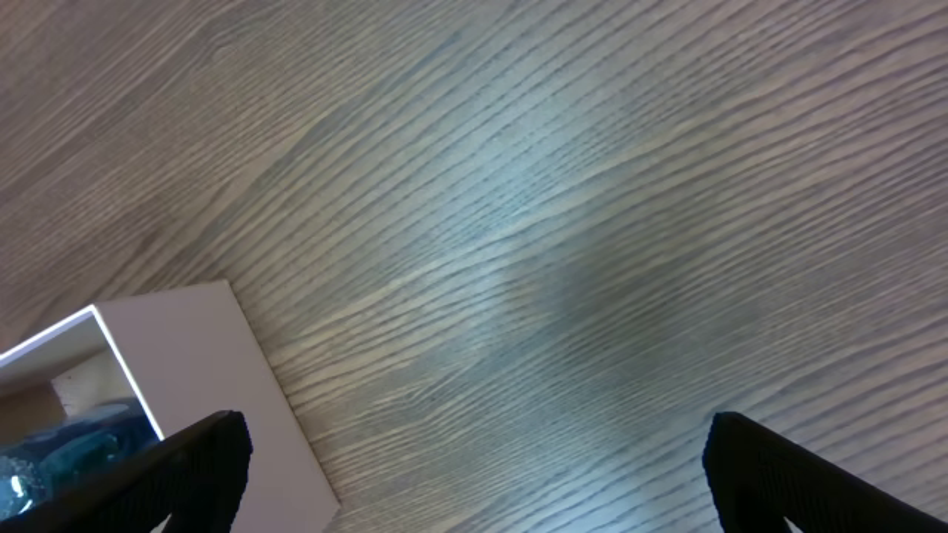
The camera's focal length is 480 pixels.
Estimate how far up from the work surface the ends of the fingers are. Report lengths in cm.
22.2 centimeters
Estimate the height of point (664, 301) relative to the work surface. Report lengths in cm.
0.0 centimeters
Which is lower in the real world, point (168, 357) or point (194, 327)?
Point (194, 327)
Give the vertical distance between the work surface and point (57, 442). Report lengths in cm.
7.9 centimeters
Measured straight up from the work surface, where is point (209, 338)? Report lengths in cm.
4.4 centimeters
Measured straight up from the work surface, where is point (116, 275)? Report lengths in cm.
0.0 centimeters
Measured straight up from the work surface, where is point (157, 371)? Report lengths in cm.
9.0 centimeters
